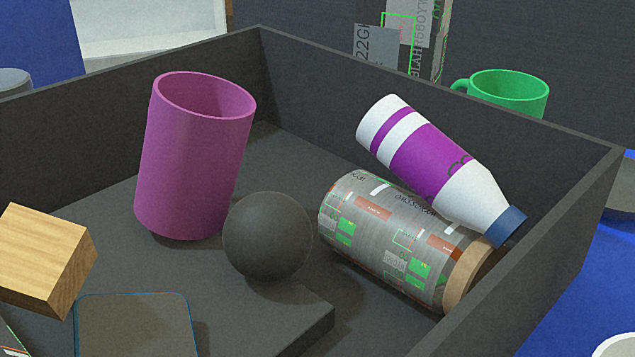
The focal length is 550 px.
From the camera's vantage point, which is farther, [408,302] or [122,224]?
[122,224]

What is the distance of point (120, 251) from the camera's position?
1.438 feet

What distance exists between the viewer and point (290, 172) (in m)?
0.581

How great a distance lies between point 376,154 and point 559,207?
129 mm

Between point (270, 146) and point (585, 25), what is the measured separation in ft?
1.608

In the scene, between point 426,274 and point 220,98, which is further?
point 220,98

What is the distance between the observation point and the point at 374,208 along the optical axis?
416 mm

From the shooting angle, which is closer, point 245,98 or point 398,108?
point 398,108

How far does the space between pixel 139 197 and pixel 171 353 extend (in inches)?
5.85

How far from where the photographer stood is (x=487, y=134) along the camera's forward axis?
46.7cm

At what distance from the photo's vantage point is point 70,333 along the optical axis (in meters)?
0.396

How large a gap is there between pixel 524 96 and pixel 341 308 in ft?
1.004

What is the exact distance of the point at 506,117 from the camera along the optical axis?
44.8cm

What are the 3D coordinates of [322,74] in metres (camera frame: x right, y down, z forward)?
(0.006, -0.110, 0.575)

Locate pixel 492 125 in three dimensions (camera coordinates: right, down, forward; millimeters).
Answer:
(147, -45, 459)

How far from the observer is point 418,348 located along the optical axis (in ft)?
0.803

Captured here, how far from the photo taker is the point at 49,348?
0.385 meters
